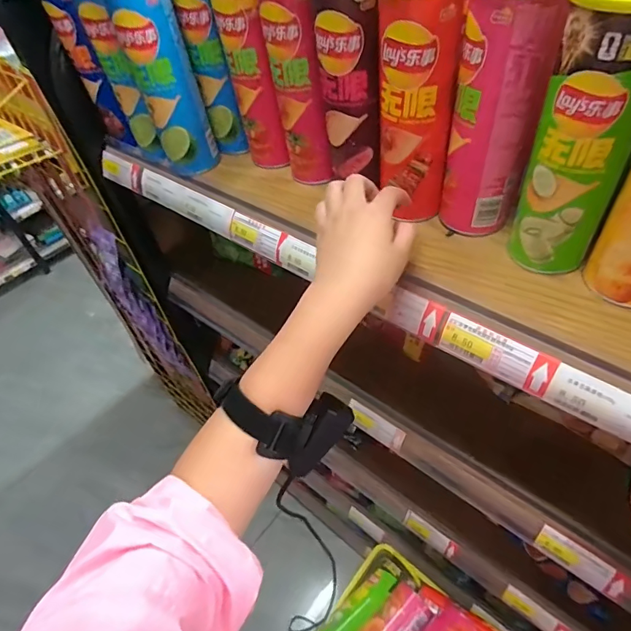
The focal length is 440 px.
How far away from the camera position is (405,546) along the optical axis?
969 millimetres

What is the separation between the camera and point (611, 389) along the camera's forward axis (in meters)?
0.319

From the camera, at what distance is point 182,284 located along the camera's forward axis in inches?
36.10

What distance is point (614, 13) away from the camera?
9.64 inches

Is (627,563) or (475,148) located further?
(627,563)

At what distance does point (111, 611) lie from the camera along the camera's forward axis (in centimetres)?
23.7

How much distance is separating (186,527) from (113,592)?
0.056 meters

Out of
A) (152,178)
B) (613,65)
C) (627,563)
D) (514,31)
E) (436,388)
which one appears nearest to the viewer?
(613,65)

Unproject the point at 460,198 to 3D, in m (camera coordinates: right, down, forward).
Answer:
(0.140, -0.112, 0.417)

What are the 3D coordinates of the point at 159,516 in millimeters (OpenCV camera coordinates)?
(-103, 133, 297)

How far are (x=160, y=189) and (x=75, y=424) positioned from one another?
159.9 centimetres

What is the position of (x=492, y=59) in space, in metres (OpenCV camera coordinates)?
(0.130, -0.187, 0.316)

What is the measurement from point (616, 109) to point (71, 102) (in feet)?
2.415

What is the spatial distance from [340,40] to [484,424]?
2.012ft

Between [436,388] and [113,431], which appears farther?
[113,431]

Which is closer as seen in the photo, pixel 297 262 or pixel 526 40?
pixel 526 40

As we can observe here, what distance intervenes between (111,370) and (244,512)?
1.794 metres

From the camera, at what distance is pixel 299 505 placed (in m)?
1.240

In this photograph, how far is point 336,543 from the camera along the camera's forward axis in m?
1.249

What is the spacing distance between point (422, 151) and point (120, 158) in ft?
1.527

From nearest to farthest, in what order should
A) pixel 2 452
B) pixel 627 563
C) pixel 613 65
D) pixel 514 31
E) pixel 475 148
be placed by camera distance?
pixel 613 65 < pixel 514 31 < pixel 475 148 < pixel 627 563 < pixel 2 452

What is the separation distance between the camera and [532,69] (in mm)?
317

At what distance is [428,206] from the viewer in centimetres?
44.3
